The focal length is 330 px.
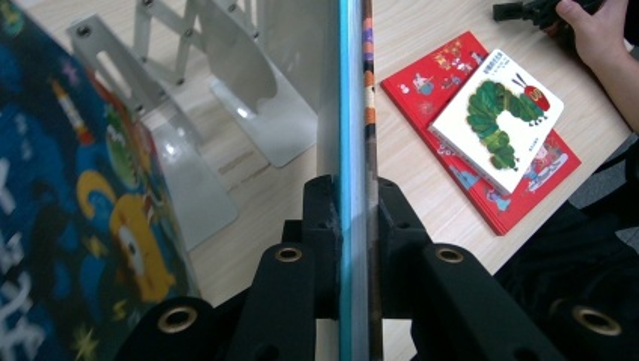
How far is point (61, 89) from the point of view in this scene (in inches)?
7.76

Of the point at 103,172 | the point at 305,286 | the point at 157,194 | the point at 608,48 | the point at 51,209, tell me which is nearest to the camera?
the point at 305,286

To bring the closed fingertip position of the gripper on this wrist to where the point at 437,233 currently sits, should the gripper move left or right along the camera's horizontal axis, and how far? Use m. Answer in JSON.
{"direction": "right", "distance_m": 0.133}

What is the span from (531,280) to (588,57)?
0.34 metres

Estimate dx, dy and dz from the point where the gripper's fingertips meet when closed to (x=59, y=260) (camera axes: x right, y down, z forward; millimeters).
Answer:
(-123, 28, 28)

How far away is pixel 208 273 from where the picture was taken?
13.25 inches

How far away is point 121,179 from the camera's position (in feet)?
0.78

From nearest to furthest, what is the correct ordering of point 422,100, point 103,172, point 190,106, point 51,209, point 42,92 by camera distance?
point 51,209, point 42,92, point 103,172, point 190,106, point 422,100

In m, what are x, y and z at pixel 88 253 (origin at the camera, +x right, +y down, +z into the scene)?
(-0.116, 0.037, 0.163)

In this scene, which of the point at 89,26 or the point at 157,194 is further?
the point at 157,194

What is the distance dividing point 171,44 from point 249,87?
154mm

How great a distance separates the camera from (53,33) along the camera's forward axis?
37.7 centimetres

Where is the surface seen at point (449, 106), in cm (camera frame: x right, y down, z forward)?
(16.7, -9.6, 41.7)

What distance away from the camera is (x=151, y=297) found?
21.2 cm

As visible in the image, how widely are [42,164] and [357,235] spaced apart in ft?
0.53

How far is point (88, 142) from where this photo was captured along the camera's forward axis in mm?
206

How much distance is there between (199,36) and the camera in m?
0.32

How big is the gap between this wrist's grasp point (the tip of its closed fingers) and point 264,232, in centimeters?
25.9

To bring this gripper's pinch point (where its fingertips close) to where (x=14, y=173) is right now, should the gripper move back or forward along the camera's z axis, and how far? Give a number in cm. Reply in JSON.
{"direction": "forward", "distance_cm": 2.1}

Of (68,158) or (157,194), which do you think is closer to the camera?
(68,158)

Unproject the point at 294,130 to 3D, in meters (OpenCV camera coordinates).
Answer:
(-0.030, -0.061, 0.395)

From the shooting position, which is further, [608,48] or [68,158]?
[608,48]

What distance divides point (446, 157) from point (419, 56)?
157mm

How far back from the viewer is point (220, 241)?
0.35m

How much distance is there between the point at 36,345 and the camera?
0.379 feet

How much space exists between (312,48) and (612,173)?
1573 millimetres
